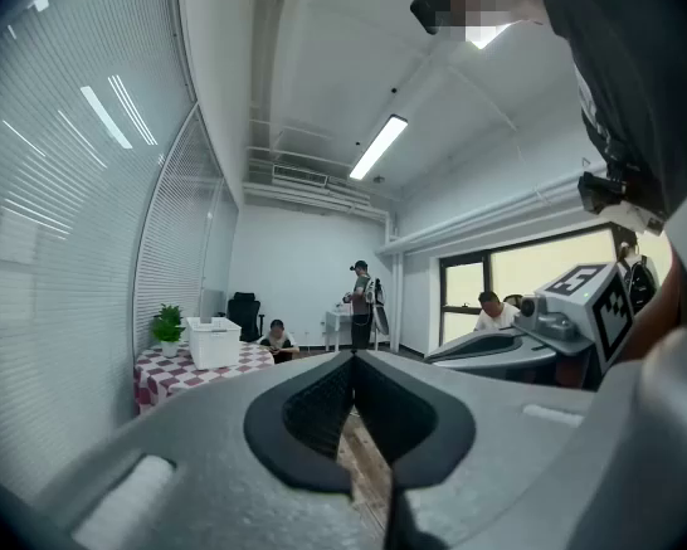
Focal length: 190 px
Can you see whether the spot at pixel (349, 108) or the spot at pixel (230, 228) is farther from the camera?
the spot at pixel (230, 228)
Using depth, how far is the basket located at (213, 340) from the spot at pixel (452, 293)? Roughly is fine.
11 feet
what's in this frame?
A fisheye wrist view of a white-walled room with gripper jaws in front, a white bin and a plant on a checkered table to the left, and a few people in the background.
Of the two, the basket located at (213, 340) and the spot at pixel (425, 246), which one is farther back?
the spot at pixel (425, 246)
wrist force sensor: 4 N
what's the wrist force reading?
The wrist force sensor reads 4 N.
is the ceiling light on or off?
The ceiling light is on.
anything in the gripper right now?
No, there's nothing held between the jaws.
